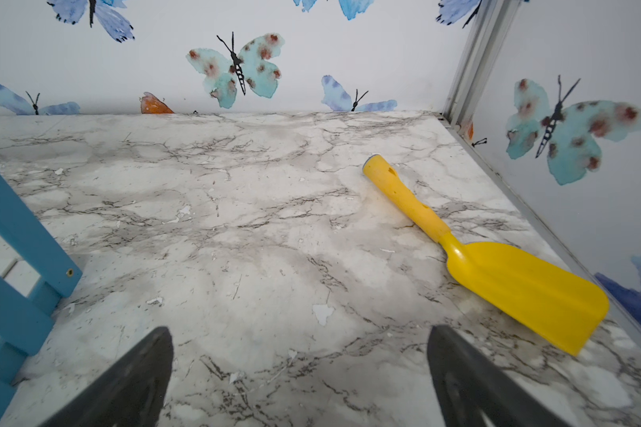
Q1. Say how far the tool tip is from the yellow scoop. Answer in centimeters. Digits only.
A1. 20.5

